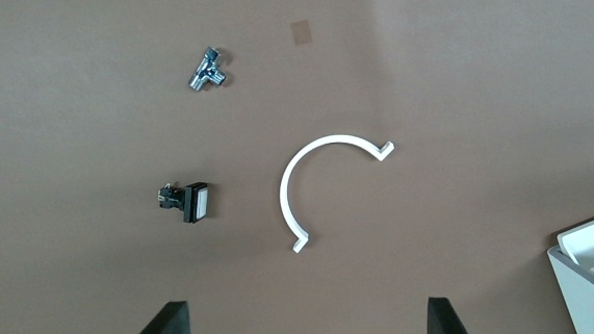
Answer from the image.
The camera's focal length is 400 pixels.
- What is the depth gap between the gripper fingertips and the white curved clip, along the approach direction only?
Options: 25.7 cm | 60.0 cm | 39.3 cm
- 39.3 cm
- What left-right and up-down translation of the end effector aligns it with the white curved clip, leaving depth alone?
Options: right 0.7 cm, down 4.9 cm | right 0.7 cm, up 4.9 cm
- right 0.7 cm, up 4.9 cm
